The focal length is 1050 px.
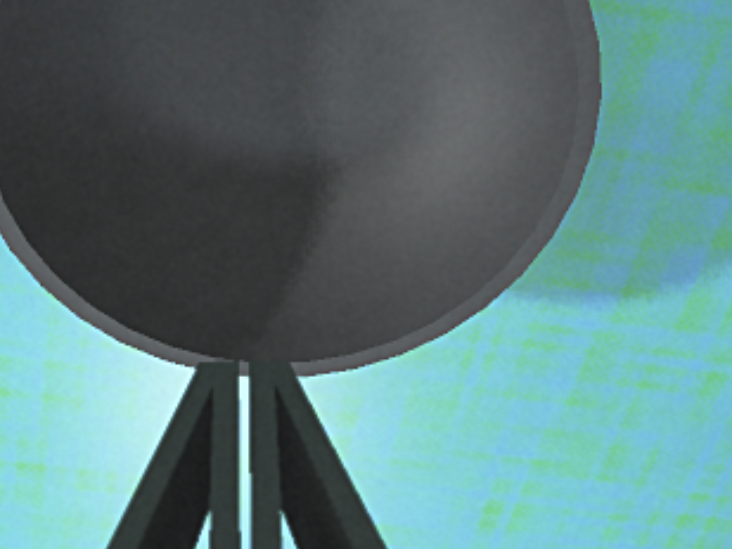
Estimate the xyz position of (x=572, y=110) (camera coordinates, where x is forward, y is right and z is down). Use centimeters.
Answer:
(14.7, 2.8, -2.3)

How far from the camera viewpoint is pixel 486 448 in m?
0.22

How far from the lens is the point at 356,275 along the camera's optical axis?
174 millimetres

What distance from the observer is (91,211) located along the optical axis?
16.2 centimetres

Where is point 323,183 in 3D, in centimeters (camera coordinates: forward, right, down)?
(17.6, -0.7, -1.5)

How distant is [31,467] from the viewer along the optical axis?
21.2 cm

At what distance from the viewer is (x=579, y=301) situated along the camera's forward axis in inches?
7.91

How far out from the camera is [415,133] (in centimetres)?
17.1

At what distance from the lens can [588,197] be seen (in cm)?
18.8

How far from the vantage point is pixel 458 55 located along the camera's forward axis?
16.3cm
